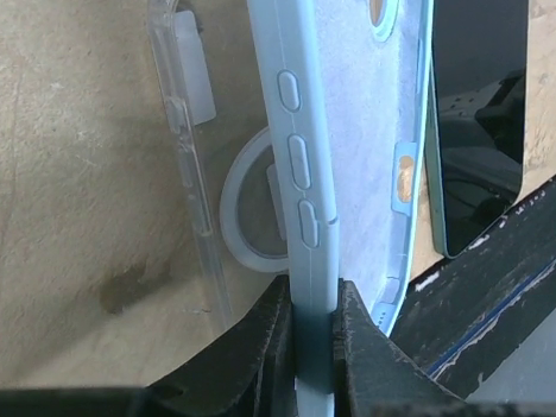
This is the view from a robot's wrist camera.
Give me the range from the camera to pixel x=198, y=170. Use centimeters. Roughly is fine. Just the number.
15
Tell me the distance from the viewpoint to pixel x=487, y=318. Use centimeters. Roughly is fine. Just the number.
30
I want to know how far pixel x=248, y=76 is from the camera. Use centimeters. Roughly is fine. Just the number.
15
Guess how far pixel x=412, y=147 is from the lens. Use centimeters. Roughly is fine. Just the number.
17
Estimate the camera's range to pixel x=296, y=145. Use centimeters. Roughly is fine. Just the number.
10
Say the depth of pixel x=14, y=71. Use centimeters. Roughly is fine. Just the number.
12
